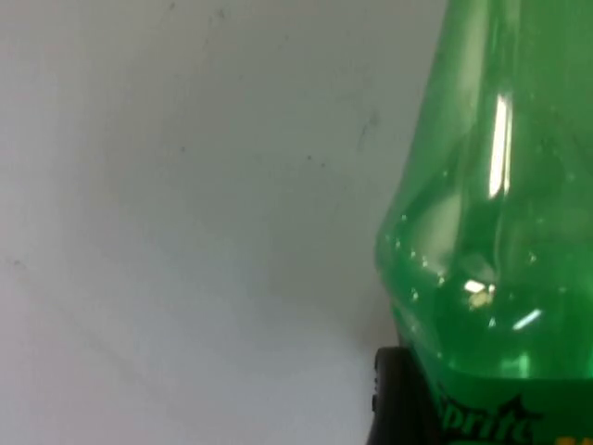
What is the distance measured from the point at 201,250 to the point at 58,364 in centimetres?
4.4

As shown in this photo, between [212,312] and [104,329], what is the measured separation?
0.026 meters

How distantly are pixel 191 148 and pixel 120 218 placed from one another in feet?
0.073

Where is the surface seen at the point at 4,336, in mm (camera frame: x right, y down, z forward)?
(-69, 24, 133)

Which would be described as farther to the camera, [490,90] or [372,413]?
[372,413]

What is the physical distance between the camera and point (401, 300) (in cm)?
13.1

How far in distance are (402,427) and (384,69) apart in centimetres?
7.3

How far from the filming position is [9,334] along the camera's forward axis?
13.3cm

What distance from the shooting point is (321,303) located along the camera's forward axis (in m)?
0.132

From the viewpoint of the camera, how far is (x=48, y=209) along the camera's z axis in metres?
0.126

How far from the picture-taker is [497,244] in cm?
12.6

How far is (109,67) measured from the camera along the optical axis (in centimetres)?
11.8

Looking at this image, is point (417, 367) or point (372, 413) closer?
point (417, 367)

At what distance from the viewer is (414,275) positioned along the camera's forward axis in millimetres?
129

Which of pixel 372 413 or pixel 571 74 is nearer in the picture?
pixel 571 74

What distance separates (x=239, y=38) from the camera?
117 mm

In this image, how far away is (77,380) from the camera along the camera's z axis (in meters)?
0.136

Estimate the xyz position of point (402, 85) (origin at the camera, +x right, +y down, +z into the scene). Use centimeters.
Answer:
(2.1, -3.1, 12.0)

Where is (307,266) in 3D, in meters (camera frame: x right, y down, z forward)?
(0.002, 0.008, 0.130)

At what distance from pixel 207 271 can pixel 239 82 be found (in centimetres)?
4.3
